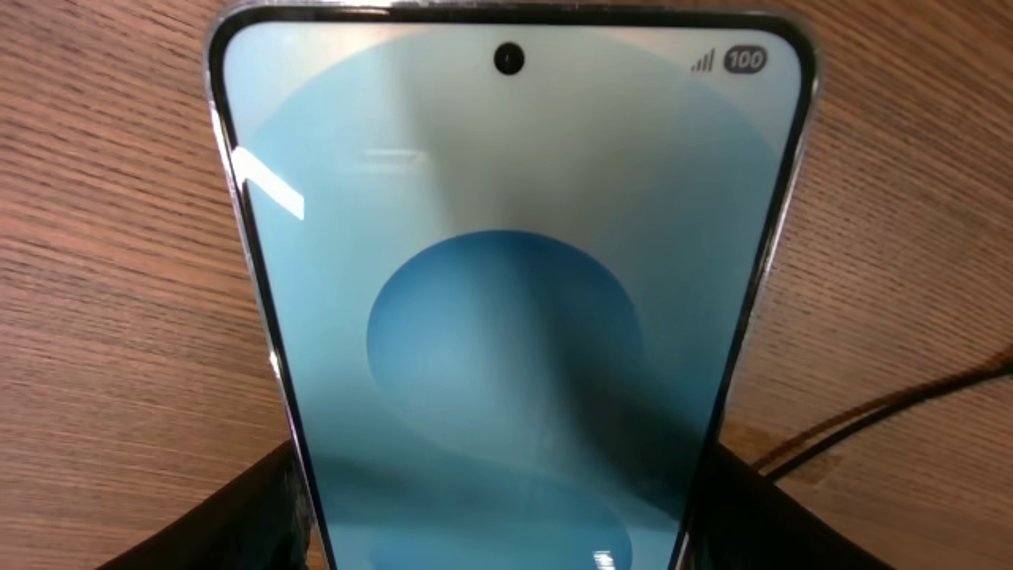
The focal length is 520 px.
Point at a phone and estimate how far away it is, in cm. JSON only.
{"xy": [512, 165], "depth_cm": 6.3}
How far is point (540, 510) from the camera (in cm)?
8.9
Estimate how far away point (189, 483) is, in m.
0.15
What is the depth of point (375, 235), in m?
0.07
